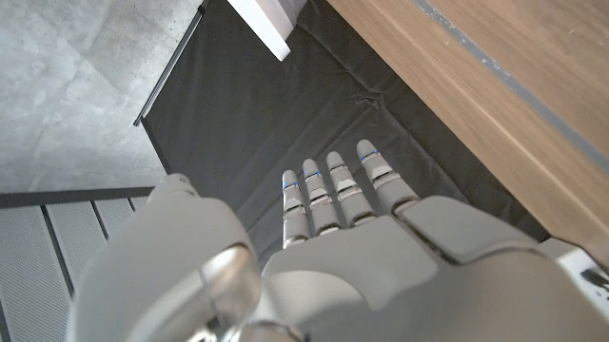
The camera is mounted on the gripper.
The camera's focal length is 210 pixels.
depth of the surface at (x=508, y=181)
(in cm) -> Depth: 44.1 cm.
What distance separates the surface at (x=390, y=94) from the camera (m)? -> Around 0.561 m.
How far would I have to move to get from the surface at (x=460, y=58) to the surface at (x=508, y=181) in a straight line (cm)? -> About 28.3 cm.
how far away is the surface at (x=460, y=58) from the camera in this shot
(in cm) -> It's about 32.7 cm away.
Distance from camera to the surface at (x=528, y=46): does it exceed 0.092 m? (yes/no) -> yes
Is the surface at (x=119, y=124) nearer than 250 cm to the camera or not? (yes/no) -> yes
